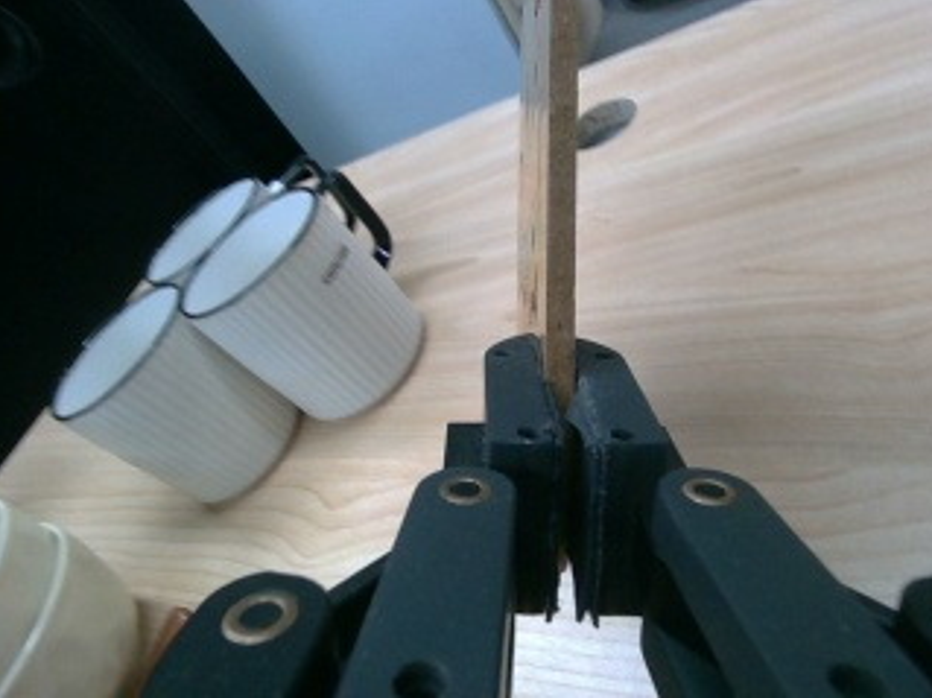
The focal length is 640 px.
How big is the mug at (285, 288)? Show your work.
True size: about 12.2 cm
Opposite edges: (230, 233), (389, 392)
Size in the image = sqrt((389 - 230)^2 + (392 - 233)^2) = 225 px
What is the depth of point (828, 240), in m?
0.251
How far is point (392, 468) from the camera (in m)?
0.301
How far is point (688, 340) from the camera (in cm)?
25.7
